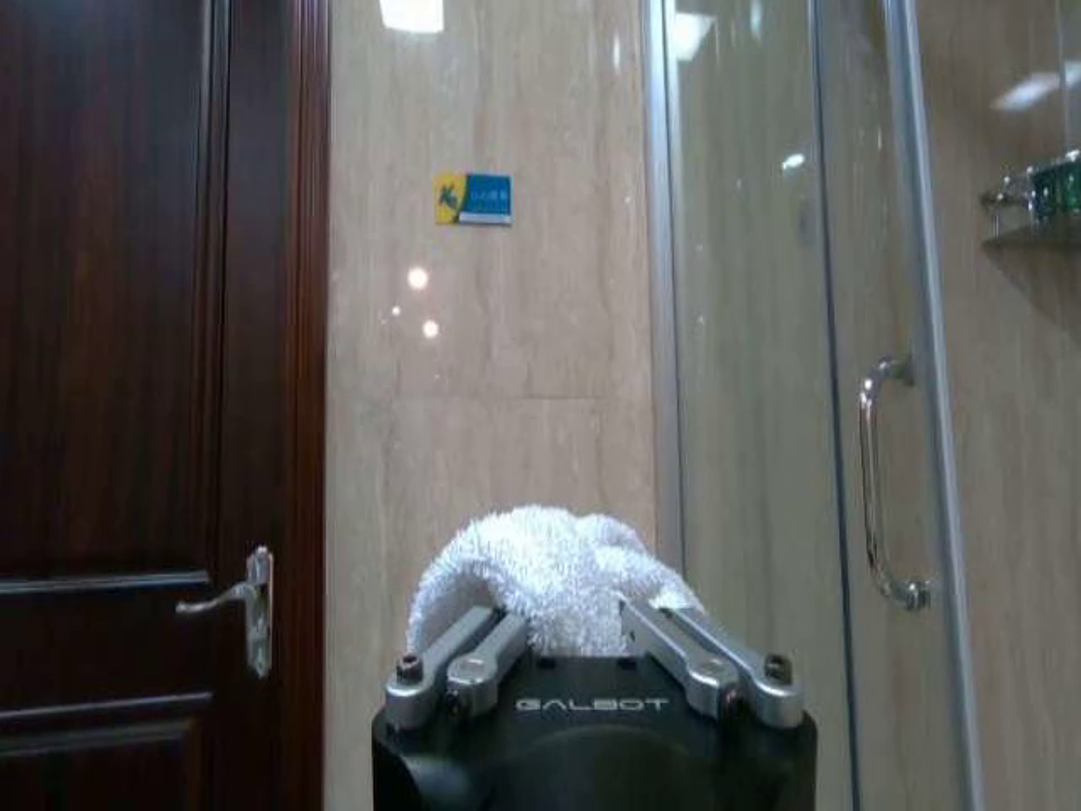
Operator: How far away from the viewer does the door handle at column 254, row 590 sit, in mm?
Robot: 852 millimetres
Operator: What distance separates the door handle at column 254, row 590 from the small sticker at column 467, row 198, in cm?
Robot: 57.2 centimetres
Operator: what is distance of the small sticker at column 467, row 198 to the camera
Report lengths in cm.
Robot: 87.9 centimetres
